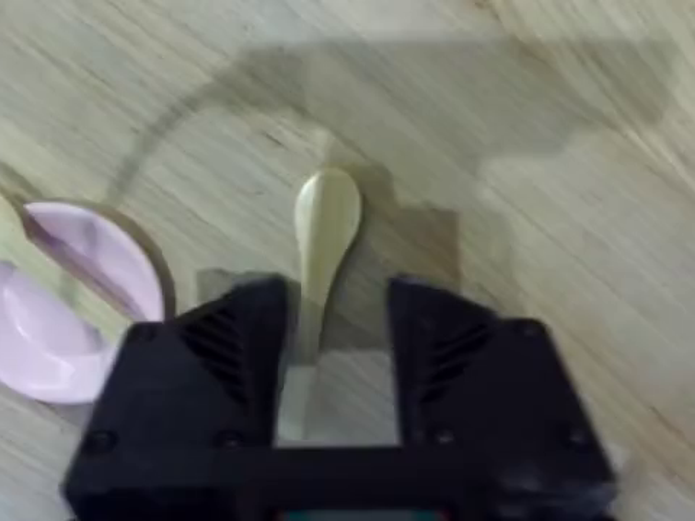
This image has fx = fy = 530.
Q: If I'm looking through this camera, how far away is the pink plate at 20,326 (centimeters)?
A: roughly 20.4 cm
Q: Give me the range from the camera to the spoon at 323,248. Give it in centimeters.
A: roughly 20.2 cm
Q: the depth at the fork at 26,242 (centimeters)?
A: roughly 18.4 cm
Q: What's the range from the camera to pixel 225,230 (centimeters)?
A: roughly 20.2 cm
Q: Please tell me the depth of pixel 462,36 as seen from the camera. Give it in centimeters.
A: roughly 18.8 cm
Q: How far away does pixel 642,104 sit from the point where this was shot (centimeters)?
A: roughly 19.5 cm
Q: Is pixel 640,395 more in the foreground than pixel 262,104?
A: no
